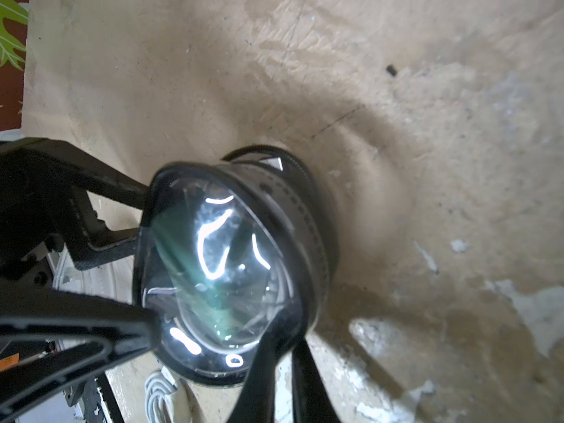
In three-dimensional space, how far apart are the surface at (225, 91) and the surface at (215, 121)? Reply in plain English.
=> Measured in 3D, the distance from the surface at (225, 91) to the surface at (215, 121) is 15 millimeters.
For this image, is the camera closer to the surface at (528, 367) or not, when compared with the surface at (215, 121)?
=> yep
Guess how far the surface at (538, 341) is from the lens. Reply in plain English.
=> Looking through the camera, the surface at (538, 341) is about 66 millimeters away.
